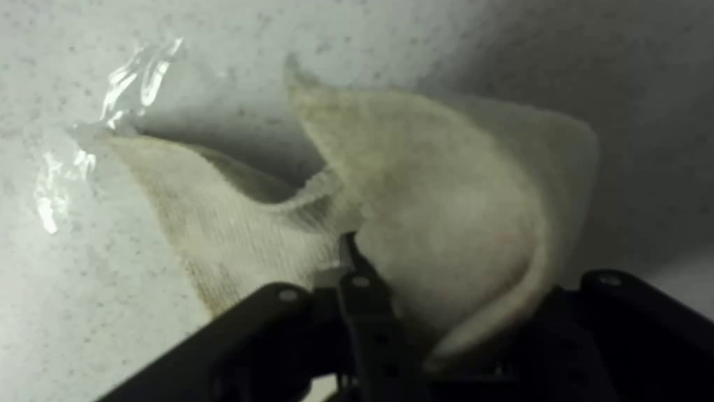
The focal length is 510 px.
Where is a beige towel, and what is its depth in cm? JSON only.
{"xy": [456, 177], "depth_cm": 13.2}
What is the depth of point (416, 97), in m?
0.136
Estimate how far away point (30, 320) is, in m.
0.217
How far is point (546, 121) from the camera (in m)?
0.133
